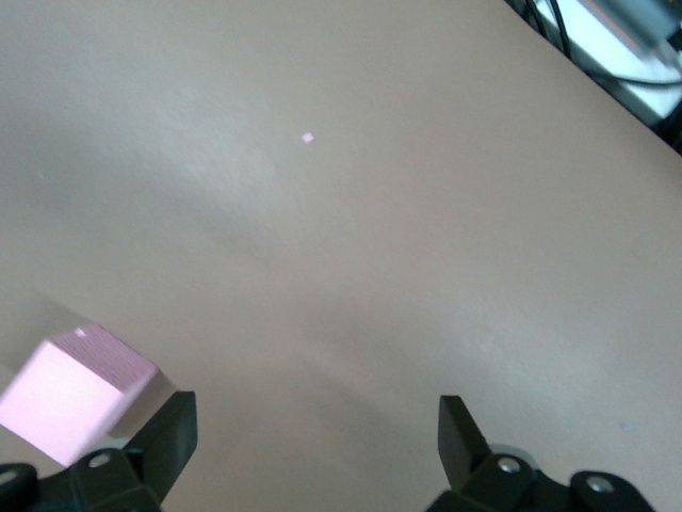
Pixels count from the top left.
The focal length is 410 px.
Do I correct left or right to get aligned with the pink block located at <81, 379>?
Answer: left
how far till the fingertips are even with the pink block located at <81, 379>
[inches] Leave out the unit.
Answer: 4.0
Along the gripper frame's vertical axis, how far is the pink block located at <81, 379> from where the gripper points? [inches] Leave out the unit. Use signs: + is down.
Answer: 1.0
